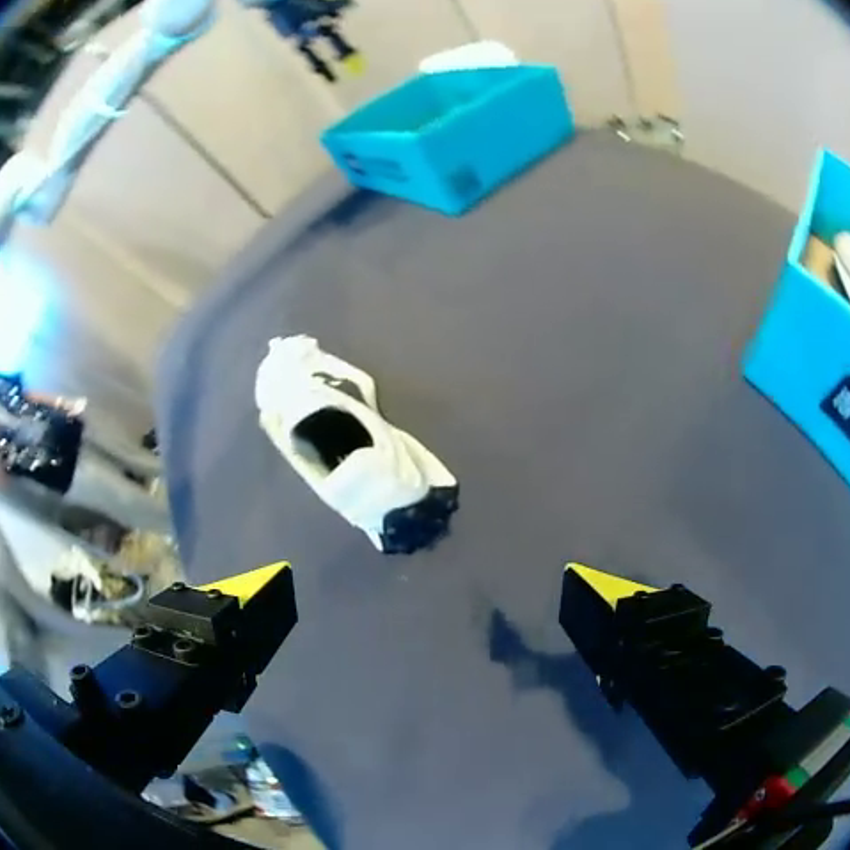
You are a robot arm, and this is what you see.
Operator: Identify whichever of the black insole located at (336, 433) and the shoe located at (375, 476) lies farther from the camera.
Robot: the black insole
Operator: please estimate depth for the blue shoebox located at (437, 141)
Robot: 36.0 centimetres
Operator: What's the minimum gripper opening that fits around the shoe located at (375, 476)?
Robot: 8.0 centimetres
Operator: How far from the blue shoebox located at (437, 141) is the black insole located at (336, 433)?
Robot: 37.8 centimetres
